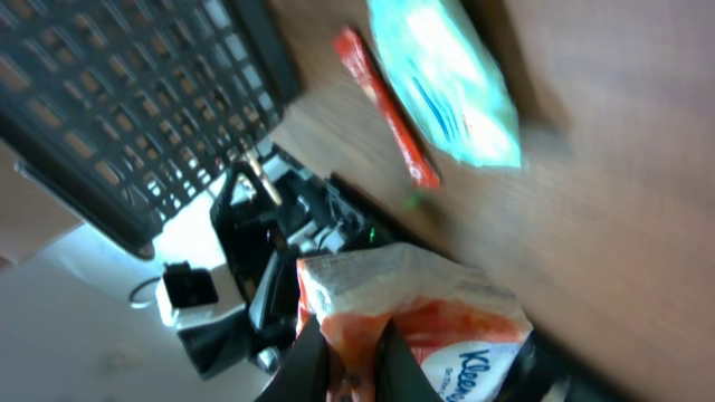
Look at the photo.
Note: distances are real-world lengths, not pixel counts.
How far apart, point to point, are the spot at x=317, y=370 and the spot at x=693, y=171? 18.3 cm
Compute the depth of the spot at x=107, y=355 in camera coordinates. 203.6 cm
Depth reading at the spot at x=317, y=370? 6.5 cm
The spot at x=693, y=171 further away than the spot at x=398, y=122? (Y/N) N
